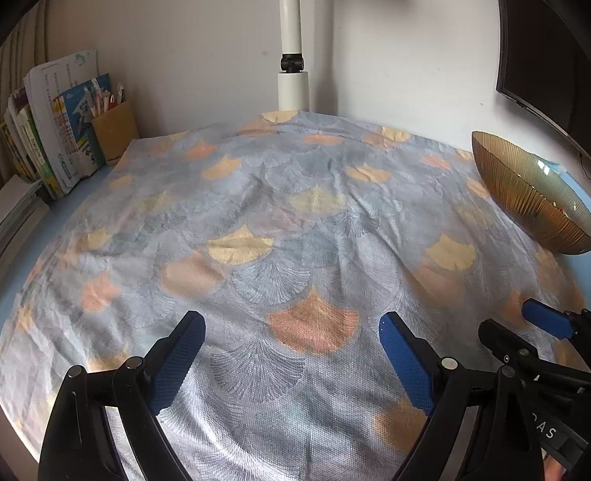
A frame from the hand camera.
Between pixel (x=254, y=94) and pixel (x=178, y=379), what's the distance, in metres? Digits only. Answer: 0.440
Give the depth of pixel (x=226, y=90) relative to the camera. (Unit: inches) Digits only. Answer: 14.3
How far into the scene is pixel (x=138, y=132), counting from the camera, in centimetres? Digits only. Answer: 41.4
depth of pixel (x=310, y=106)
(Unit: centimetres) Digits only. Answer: 38.1
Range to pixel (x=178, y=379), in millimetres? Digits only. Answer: 66
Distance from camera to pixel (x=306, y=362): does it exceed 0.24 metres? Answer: No
